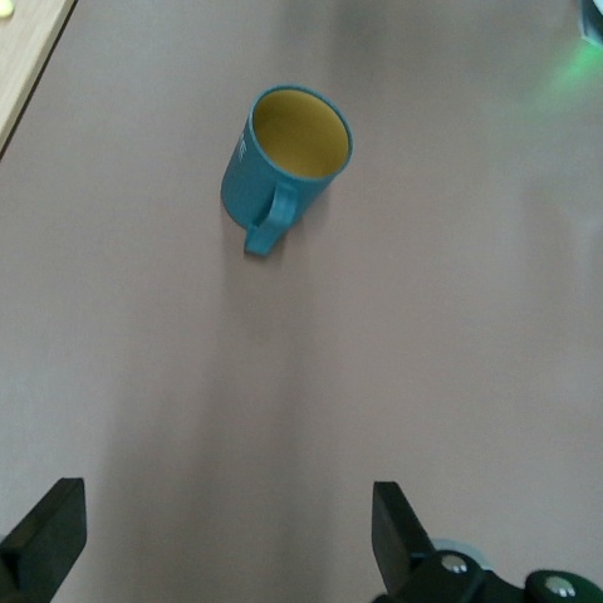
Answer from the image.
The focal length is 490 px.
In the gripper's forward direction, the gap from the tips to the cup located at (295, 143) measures 24.6 cm.
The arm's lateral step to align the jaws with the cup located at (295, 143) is 3.8 cm to the right.
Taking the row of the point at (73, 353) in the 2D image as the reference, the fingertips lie below it.
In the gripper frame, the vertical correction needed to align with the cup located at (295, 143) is 17.3 cm up.
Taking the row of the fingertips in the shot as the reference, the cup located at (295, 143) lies above it.
